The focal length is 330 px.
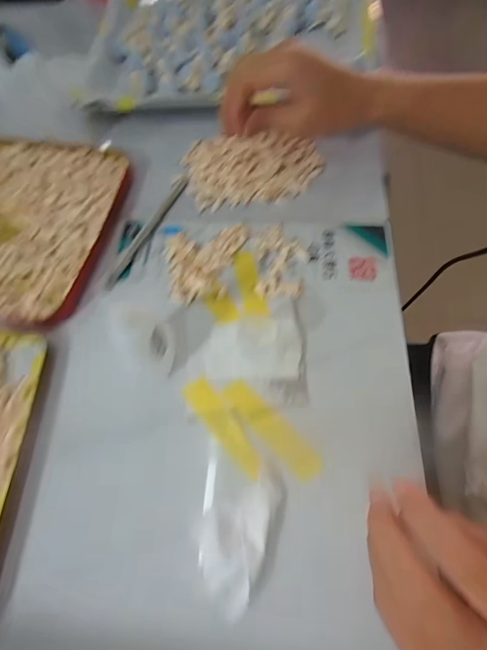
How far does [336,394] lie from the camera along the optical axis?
0.795 ft

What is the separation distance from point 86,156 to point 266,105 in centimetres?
19.6

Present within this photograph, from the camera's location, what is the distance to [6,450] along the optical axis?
23.7cm

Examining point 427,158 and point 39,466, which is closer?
point 39,466

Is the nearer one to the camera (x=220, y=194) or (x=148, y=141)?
(x=220, y=194)

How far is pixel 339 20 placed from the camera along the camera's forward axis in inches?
16.79

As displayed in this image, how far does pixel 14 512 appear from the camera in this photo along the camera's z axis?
22.3cm

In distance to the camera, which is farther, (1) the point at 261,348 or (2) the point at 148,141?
(2) the point at 148,141

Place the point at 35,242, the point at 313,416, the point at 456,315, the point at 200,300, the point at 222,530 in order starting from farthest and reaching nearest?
the point at 456,315 > the point at 35,242 > the point at 200,300 > the point at 313,416 > the point at 222,530

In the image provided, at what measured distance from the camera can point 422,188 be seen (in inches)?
15.40

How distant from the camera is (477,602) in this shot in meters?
0.128

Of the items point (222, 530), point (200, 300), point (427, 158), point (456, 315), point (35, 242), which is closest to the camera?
point (222, 530)

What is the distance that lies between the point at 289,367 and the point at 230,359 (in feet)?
0.147

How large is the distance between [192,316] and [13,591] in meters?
0.207

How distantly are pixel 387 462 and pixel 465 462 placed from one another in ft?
0.401

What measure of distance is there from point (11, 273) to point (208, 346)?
0.197m

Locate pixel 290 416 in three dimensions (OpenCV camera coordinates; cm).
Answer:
(3.3, 6.5, 23.8)

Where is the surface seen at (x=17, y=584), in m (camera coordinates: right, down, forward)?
(-0.137, 0.157, 0.203)

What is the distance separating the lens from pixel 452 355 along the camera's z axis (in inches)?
15.48

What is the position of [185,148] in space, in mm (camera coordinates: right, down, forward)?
(-67, -202, 383)

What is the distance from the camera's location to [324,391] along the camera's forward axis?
0.244m

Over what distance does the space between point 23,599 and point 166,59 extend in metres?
0.530

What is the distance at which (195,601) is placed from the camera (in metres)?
0.191
